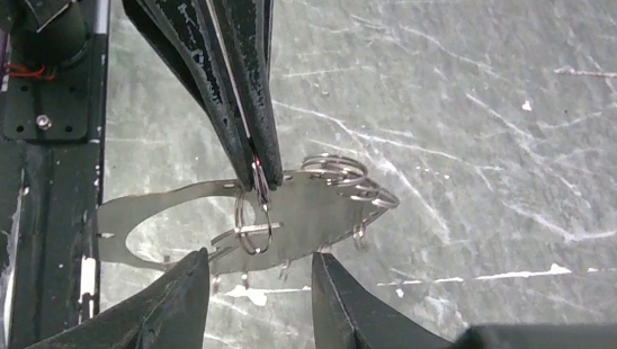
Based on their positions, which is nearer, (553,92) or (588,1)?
(553,92)

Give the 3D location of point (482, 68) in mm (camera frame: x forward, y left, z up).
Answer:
(552, -189, 116)

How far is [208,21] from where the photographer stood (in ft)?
0.397

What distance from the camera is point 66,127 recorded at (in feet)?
1.370

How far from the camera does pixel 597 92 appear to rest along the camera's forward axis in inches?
22.54

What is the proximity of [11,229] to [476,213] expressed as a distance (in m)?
0.415

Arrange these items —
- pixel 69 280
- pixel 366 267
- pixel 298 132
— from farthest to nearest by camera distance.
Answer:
pixel 298 132
pixel 366 267
pixel 69 280

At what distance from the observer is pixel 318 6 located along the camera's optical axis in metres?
0.537

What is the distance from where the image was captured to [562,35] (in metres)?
0.596

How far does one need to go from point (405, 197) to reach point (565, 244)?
0.547 feet

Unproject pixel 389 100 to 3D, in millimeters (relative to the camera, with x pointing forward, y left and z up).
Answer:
(510, -81, 75)

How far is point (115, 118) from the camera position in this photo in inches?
17.31

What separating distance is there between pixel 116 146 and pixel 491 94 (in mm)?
389

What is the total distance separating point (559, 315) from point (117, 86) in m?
0.463

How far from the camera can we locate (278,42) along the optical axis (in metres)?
0.509

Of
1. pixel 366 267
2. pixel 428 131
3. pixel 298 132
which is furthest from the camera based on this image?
pixel 428 131

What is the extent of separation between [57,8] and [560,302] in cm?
49.7

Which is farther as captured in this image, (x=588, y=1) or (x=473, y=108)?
(x=588, y=1)

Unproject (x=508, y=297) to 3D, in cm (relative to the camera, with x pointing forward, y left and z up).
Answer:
(45.3, -18.3, -11.4)

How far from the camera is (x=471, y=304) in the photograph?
0.443 meters

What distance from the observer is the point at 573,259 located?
0.483 m

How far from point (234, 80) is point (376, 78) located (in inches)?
15.93

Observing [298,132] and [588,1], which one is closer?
[298,132]
